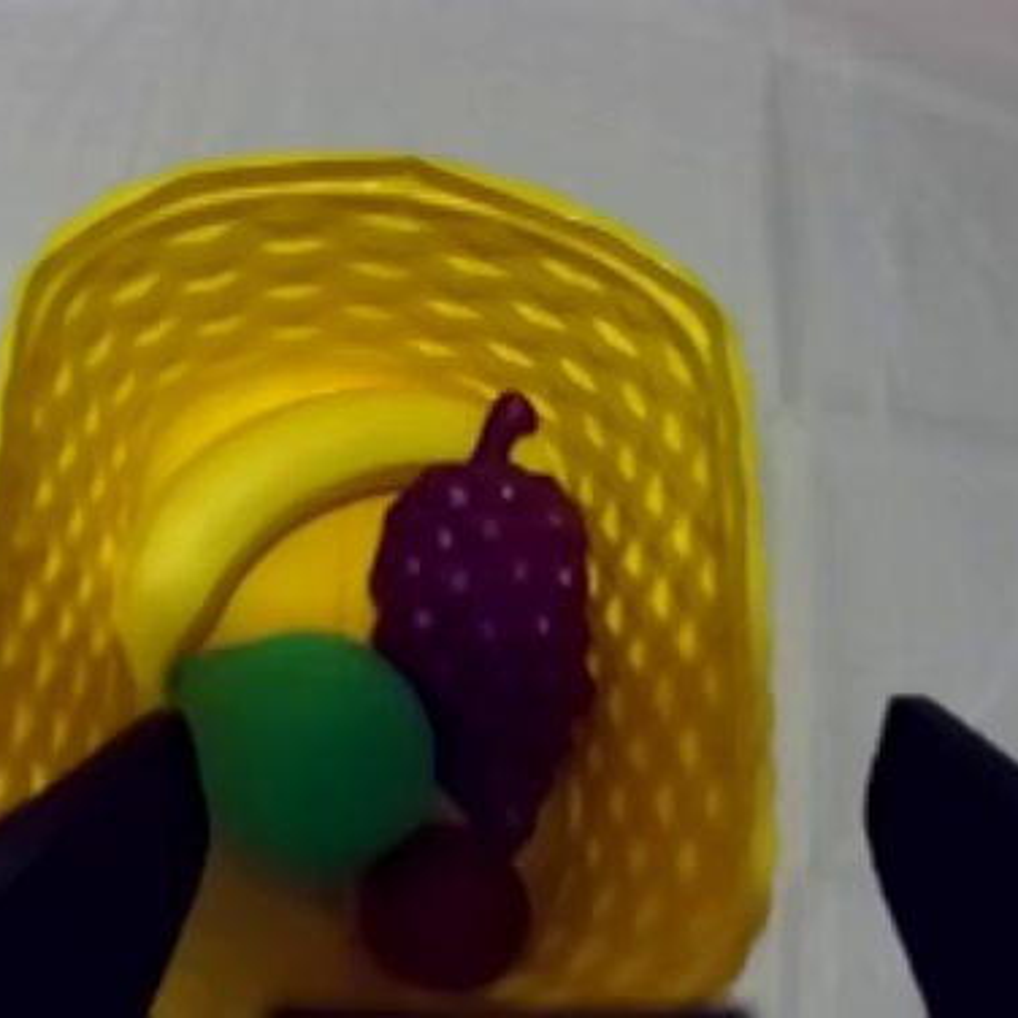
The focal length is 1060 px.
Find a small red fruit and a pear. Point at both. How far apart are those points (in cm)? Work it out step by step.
Small red fruit: pixel (448, 905), depth ≈ 25.5 cm
Pear: pixel (307, 751), depth ≈ 23.7 cm
Difference across the image ≈ 5.4 cm
Depth difference = 25.5 − 23.7 = 1.8 cm
Straight-line distance = √(difference across the image² + depth difference²) = √(5.4² + 1.8²) = 5.7 cm
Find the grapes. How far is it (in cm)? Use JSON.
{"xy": [488, 610], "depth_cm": 27.6}
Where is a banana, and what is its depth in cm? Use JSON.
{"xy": [250, 502], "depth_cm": 27.9}
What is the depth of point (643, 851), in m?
0.268
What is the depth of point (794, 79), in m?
0.431
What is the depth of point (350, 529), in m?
0.316
